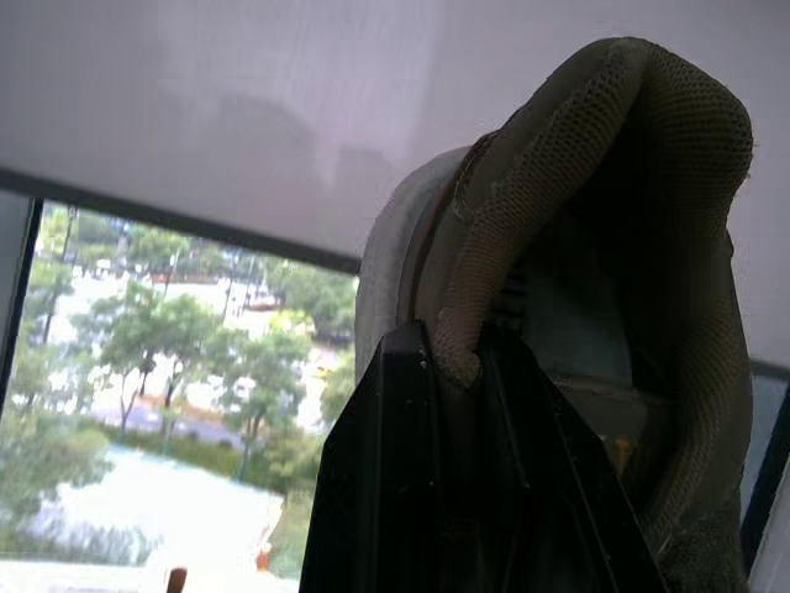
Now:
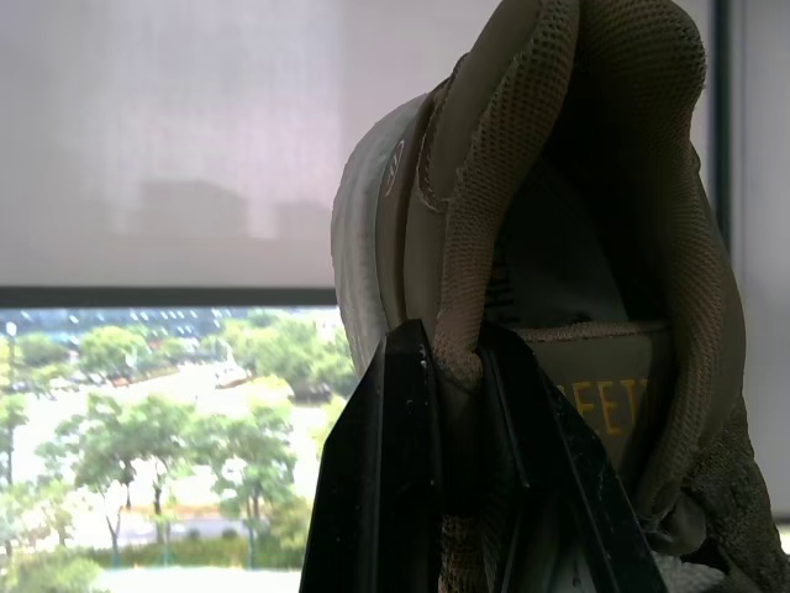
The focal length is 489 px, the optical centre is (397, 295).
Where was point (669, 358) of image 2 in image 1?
on the gripper
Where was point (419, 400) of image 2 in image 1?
on the gripper
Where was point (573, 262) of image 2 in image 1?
moved
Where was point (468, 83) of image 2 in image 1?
on the gripper
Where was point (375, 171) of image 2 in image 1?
moved
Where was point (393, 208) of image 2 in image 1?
on the gripper
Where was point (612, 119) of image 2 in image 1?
on the gripper
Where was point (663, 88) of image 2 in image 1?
on the gripper
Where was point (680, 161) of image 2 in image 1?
on the gripper
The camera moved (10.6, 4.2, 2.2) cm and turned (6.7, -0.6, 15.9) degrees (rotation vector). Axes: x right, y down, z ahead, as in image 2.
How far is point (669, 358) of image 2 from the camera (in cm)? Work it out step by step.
Match in image 1: it moves with the camera, so can't triangulate
Depth by eye ≈ 9.3 cm
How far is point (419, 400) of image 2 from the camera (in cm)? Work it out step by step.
Match in image 1: it moves with the camera, so can't triangulate
Depth by eye ≈ 6.8 cm
